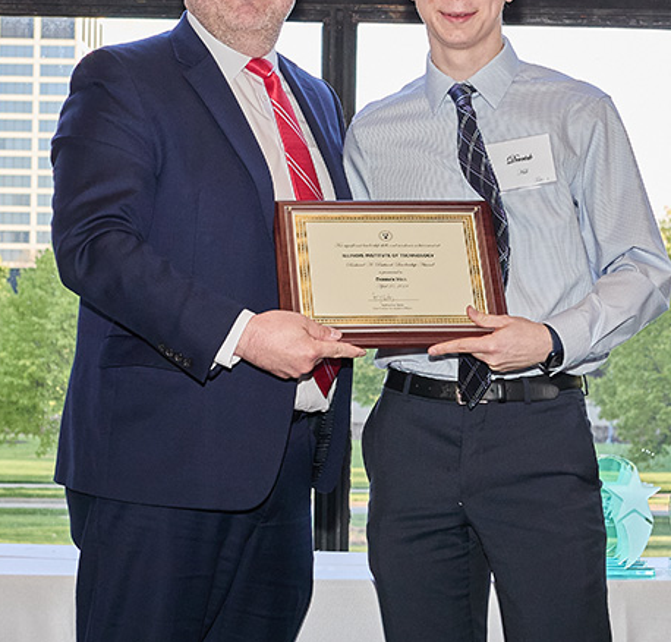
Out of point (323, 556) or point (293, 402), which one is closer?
point (293, 402)

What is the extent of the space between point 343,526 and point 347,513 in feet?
0.12

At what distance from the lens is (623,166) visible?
6.44 feet

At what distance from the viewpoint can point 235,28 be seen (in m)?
2.13

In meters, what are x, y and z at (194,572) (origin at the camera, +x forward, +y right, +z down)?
(1.97, -0.24, 0.43)

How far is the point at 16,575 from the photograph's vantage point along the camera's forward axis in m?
2.36

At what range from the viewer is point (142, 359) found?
6.50ft

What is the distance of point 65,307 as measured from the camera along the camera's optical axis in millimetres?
3116

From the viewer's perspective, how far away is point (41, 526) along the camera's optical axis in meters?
3.11

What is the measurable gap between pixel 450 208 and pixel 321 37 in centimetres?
132

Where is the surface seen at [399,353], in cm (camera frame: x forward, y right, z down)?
(202, 11, 6)

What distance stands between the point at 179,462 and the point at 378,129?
0.70 meters

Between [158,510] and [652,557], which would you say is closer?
[158,510]

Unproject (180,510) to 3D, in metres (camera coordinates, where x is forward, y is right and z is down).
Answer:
(1.96, -0.26, 0.32)

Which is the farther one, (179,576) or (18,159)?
(18,159)

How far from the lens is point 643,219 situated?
1.95 m

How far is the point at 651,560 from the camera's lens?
8.36 ft

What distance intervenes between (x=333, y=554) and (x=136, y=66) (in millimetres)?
1223

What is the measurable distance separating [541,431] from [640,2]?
5.35 feet

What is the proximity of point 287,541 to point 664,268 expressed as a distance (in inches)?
32.7

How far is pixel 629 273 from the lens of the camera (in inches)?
76.0
